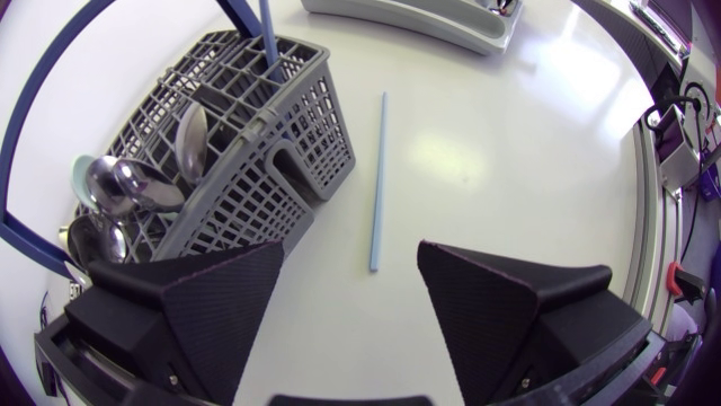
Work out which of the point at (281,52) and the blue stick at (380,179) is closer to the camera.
the point at (281,52)
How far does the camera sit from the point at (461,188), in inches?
7.9 inches
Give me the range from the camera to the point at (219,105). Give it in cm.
12.6 centimeters
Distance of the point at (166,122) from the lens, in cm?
12.6 centimeters
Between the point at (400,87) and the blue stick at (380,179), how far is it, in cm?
11.4 centimeters
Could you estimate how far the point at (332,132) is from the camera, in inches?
6.7 inches
